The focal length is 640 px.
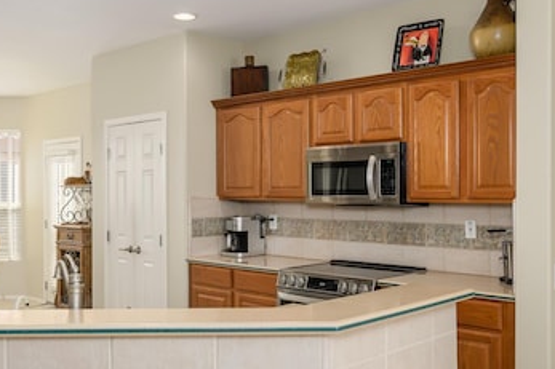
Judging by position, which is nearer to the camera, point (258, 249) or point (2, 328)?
point (2, 328)

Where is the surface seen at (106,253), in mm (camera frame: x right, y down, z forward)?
(-1571, 630, 5776)

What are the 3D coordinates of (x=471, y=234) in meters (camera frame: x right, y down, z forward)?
(1.22, 0.31, 4.14)

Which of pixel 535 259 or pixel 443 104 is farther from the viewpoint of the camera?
pixel 443 104

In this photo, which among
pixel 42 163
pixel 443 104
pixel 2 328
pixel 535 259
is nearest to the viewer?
pixel 2 328

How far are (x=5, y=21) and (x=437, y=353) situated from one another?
155 inches

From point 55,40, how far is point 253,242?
238 centimetres

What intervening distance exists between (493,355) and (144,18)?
3.24 m

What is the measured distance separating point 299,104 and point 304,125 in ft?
0.54

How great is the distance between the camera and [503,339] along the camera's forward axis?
136 inches

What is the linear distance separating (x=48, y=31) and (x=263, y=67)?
1.73 m

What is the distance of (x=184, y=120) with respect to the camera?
5.07m

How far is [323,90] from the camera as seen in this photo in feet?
15.0

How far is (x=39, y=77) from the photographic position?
273 inches

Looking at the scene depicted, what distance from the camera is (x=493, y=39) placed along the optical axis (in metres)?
3.70

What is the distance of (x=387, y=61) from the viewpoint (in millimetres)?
4588

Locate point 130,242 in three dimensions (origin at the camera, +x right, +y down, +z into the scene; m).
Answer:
(-1.29, 0.50, 5.54)

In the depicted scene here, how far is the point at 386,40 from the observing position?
4.60 meters

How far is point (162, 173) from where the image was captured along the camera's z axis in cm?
524

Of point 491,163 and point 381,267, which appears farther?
point 381,267

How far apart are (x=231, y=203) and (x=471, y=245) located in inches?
82.0

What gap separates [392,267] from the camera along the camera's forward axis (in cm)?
444

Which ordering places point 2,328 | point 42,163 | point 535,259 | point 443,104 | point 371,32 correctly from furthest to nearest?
point 42,163
point 371,32
point 443,104
point 535,259
point 2,328
